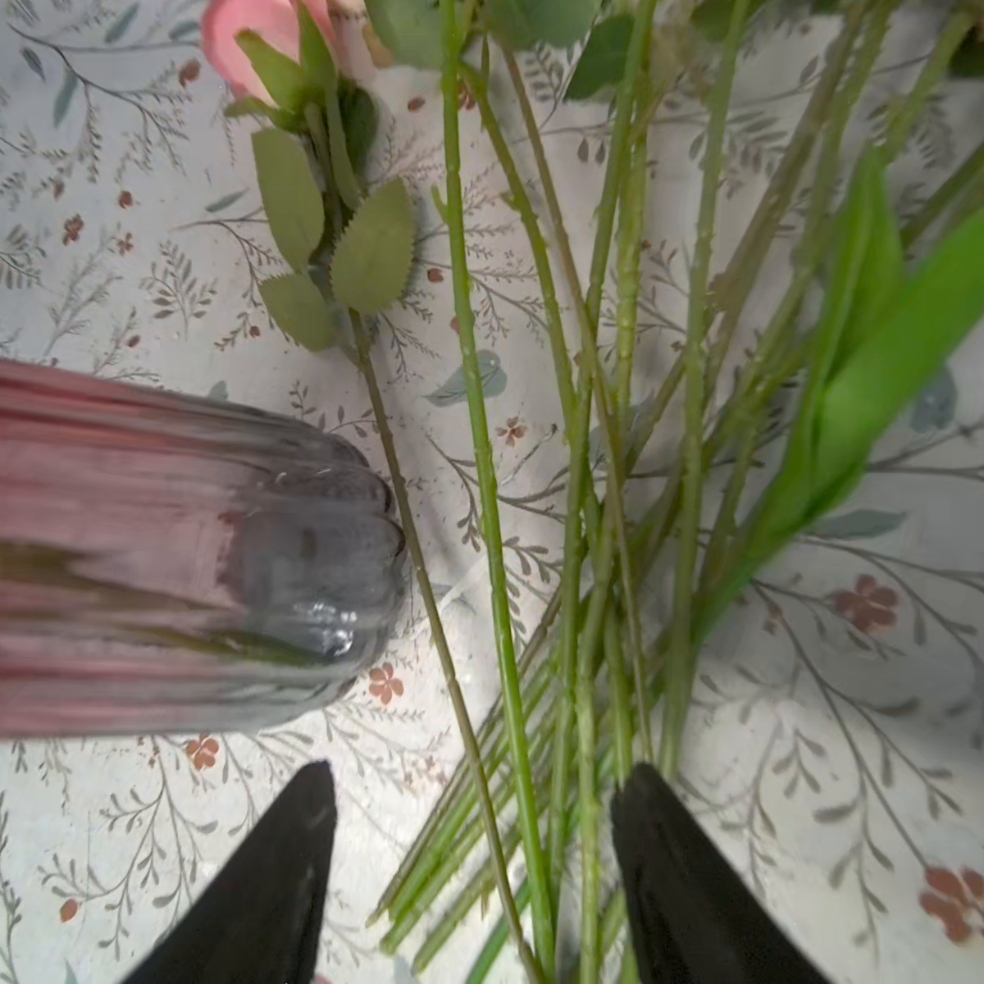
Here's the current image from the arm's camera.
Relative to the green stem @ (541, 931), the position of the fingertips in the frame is higher.
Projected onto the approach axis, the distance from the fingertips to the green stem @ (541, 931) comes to 3 cm.
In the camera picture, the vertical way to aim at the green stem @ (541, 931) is down.
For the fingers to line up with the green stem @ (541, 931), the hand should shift 2 cm right.
